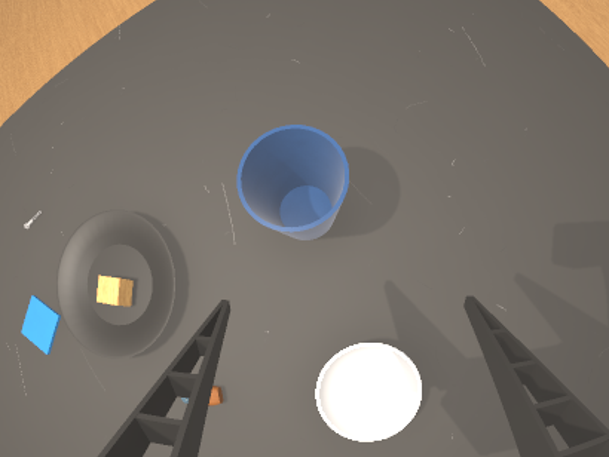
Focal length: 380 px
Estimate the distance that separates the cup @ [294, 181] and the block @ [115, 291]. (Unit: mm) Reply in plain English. 197 mm or so.
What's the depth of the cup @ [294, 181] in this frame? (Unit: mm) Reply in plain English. Estimated at 335 mm.
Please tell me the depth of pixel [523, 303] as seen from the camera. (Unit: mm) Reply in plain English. Maybe 305 mm.
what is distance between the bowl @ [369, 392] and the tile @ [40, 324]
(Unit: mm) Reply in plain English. Around 356 mm, point to point.
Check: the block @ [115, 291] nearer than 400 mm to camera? yes
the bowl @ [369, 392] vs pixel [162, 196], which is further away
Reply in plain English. Pixel [162, 196] lies farther out.
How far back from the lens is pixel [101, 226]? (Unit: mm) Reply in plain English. Looks like 349 mm.
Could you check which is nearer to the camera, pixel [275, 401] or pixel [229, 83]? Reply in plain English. Pixel [275, 401] is closest.
